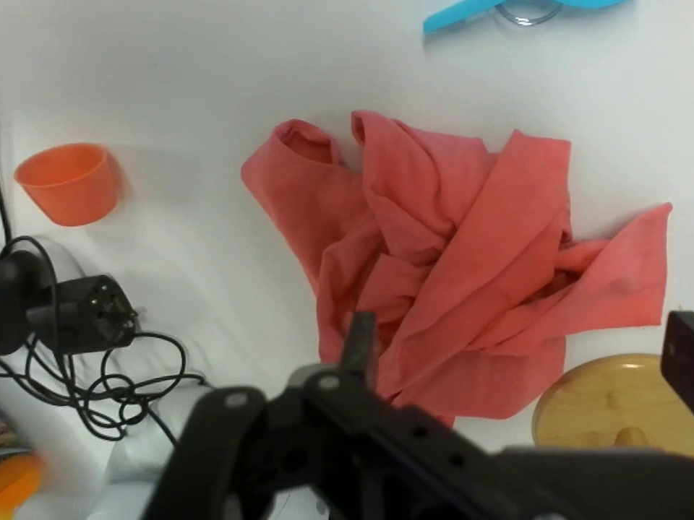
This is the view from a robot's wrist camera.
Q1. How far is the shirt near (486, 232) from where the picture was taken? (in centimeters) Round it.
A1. 33 centimeters.

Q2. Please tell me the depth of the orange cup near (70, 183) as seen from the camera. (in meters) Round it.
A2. 0.36 meters.

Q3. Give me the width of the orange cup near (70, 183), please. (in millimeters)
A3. 61 millimeters.

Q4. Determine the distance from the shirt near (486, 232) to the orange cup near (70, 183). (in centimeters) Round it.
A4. 29 centimeters.

